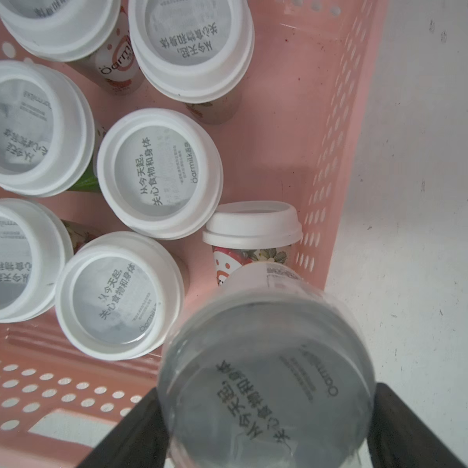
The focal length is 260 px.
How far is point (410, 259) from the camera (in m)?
0.234
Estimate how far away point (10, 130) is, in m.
0.156
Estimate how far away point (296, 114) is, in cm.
22.7
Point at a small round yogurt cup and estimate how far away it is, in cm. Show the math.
Pixel: (254, 231)
Endpoints: (212, 247), (300, 224)
Size in the image = √((300 − 212)² + (247 − 224)²) = 91 px
True size ≈ 6.3 cm
Distance from the camera = focal length × true size ÷ size in the image = 260 × 6.3 ÷ 91 = 18.0 cm
